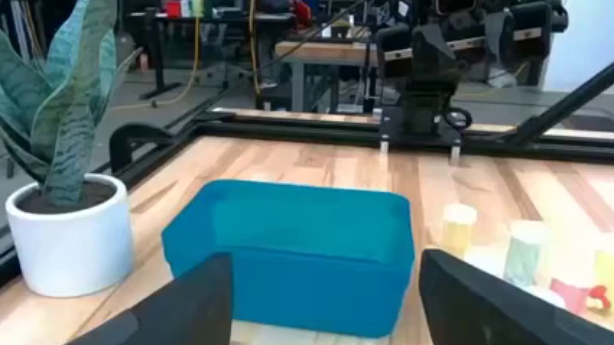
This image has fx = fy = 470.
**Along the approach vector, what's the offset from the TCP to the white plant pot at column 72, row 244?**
9.4 in.

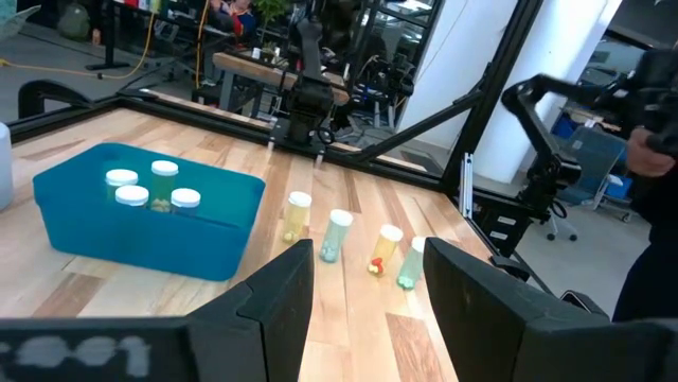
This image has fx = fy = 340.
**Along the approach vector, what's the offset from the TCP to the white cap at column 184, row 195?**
8.7 in.

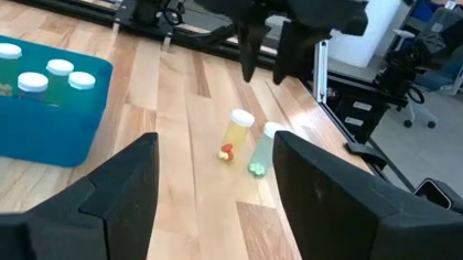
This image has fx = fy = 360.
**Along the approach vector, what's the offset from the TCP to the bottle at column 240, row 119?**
10.8 in.

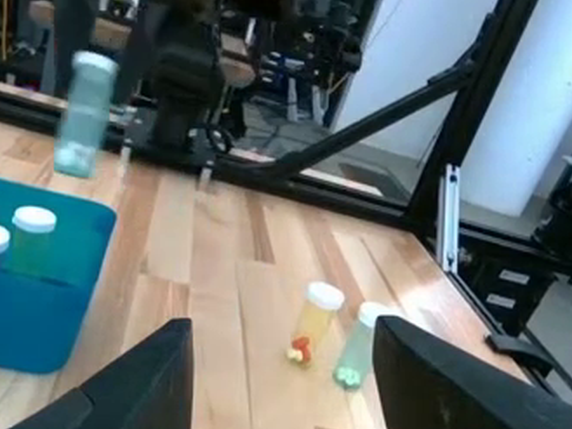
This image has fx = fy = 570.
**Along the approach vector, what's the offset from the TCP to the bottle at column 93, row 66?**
8.6 in.

